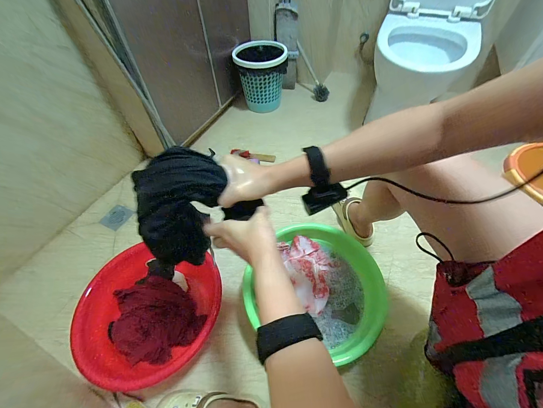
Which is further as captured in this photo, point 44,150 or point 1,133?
point 44,150

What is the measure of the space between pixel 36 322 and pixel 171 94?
3.172 ft

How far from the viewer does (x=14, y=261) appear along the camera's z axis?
774 mm

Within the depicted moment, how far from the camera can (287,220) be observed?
91.6cm

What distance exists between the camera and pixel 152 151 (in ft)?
3.678

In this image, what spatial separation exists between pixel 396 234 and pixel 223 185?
733 millimetres

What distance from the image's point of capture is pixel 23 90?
25.77 inches

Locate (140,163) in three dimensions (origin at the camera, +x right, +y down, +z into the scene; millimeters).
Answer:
(-596, -184, 1081)

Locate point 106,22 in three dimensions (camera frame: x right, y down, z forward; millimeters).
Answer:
(-484, -532, 698)

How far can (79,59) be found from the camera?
0.751m

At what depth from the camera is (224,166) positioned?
0.342 metres

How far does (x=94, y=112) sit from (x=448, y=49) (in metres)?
1.380

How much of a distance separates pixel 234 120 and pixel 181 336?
102.5 cm

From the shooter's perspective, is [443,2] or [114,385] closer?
[114,385]

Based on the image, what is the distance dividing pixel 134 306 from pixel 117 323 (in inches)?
2.12

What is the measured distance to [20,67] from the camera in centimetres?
63.9

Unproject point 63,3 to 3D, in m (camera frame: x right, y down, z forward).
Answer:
(-0.566, -0.544, 0.647)

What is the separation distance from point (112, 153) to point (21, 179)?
0.291 metres

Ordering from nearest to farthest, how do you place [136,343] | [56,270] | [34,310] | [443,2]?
[136,343] → [34,310] → [56,270] → [443,2]

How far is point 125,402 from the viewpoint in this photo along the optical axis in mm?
576

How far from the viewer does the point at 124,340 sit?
624 mm

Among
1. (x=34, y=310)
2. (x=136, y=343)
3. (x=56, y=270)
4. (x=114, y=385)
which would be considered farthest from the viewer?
(x=56, y=270)
